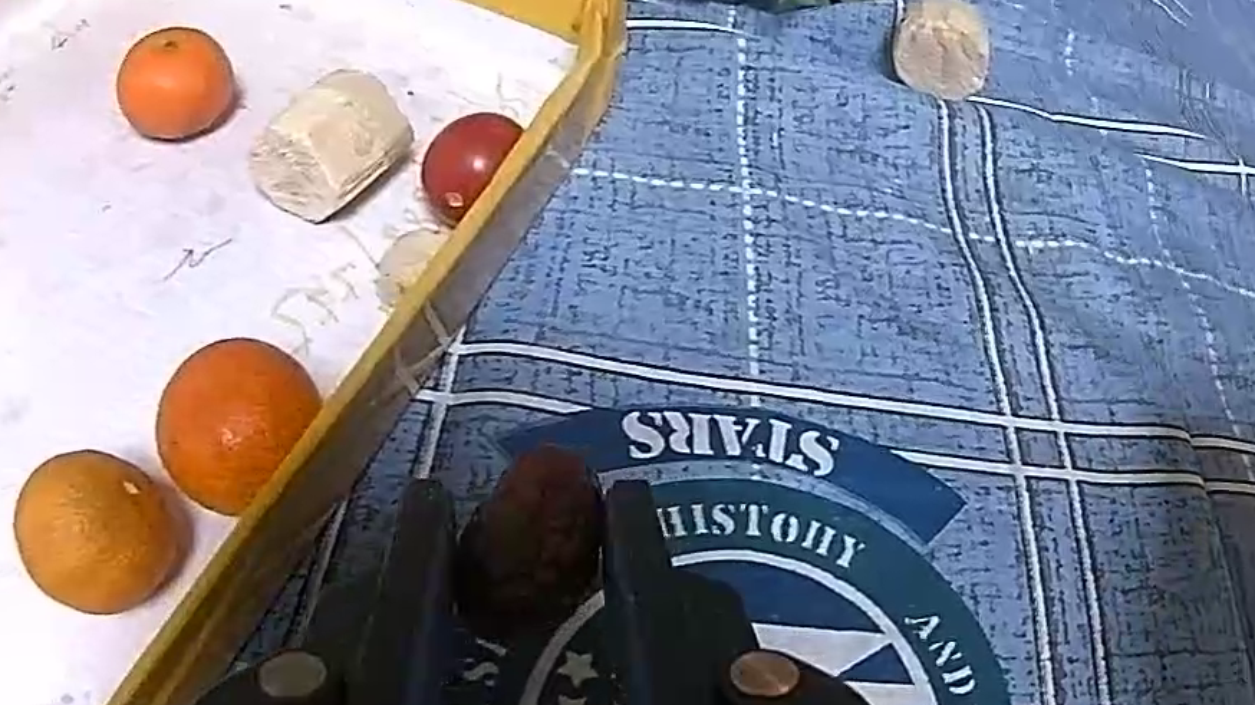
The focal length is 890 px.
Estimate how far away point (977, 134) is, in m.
0.275
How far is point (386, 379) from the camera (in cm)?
16.9
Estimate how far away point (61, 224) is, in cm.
22.5
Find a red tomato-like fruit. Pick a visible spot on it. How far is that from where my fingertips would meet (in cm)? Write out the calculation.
Where the fingertips would meet: pixel (525, 507), depth ≈ 13.1 cm
Red tomato-like fruit: pixel (467, 151), depth ≈ 22.1 cm
Forward = object depth - fingertip depth = 22.1 - 13.1 = 9.0 cm
Right of the fingertips ≈ -1.5 cm
Down from the fingertips ≈ -6.6 cm
Distance = √(forward² + right² + down²) = √(9.0² + (-1.5)² + (-6.6)²) = 11.3 cm
